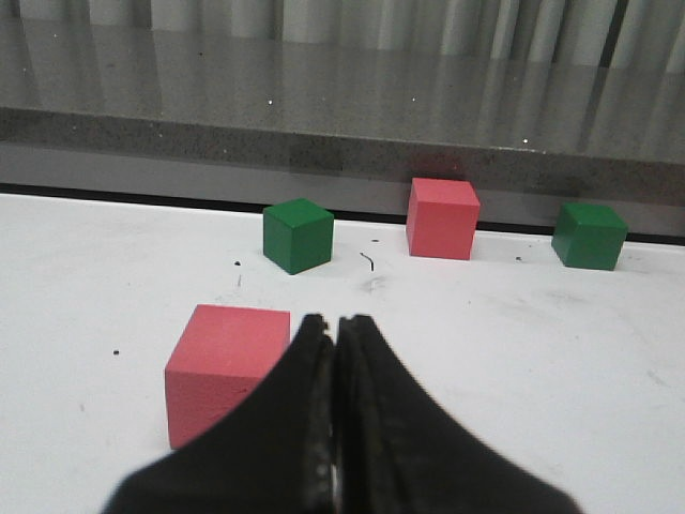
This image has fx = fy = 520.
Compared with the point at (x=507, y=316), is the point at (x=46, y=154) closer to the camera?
no
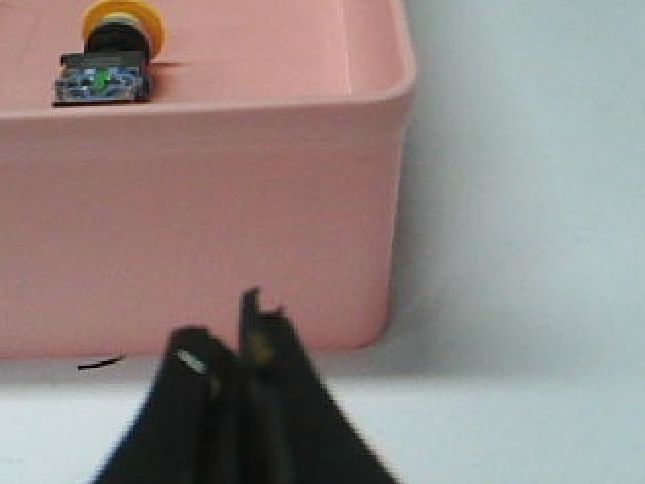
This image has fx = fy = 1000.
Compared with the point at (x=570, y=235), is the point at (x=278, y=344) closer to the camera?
yes
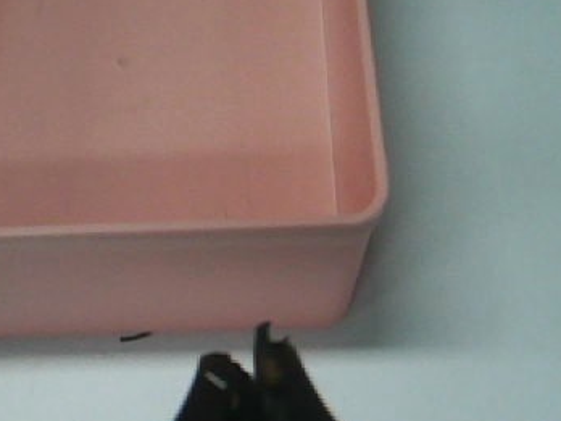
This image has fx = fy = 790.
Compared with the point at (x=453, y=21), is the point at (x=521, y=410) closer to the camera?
yes
